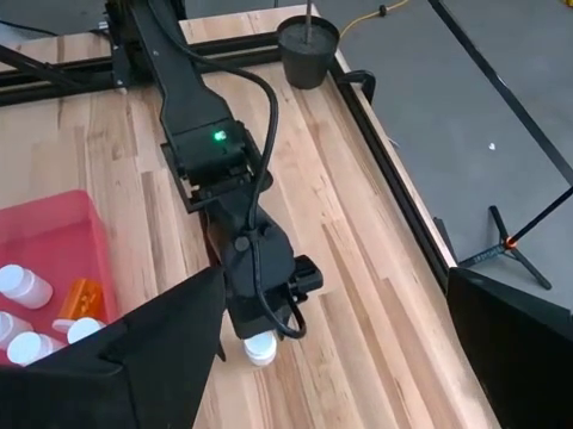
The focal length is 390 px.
Prompt: How much farther into the scene does the point at 435,31 lie than the point at 159,180?
Response: 163 cm

Prompt: How much farther into the scene does the point at 506,106 lie than the point at 525,297?
Response: 192 cm

Prompt: How much farther into the scene does the point at 427,179 lie than the point at 10,262?
Response: 115 cm

